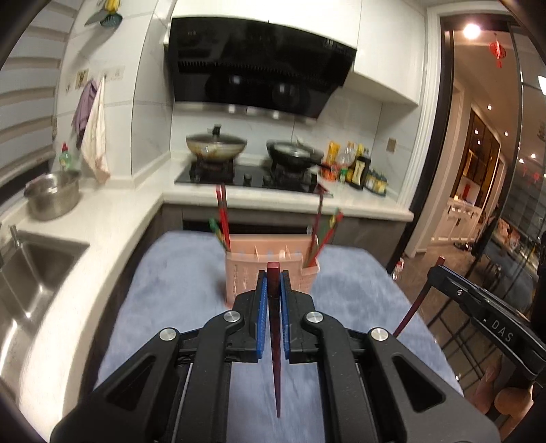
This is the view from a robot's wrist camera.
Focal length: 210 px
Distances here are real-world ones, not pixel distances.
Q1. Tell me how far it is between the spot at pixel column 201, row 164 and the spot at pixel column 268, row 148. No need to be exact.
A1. A string stretched from the spot at pixel column 201, row 164 to the spot at pixel column 268, row 148 would measure 368 millimetres.

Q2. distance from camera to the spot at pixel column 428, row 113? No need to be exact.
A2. From the viewpoint of this photo, the spot at pixel column 428, row 113 is 863 millimetres away.

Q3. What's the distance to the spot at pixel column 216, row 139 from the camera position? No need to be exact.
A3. The depth of the spot at pixel column 216, row 139 is 941 millimetres.

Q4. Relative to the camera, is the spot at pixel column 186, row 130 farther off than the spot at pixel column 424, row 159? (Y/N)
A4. Y.

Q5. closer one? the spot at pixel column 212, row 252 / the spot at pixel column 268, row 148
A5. Of the spot at pixel column 268, row 148 and the spot at pixel column 212, row 252, the one nearer the lens is the spot at pixel column 212, row 252.

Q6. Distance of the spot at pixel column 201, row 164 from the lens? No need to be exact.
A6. From where the picture was taken, the spot at pixel column 201, row 164 is about 1008 millimetres away.

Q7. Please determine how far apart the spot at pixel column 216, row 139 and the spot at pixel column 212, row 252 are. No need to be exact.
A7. Measured point to point, the spot at pixel column 216, row 139 and the spot at pixel column 212, row 252 are 621 millimetres apart.

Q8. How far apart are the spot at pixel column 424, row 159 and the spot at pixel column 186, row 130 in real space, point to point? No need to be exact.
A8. The real-world distance between the spot at pixel column 424, row 159 and the spot at pixel column 186, row 130 is approximately 1481 millimetres.

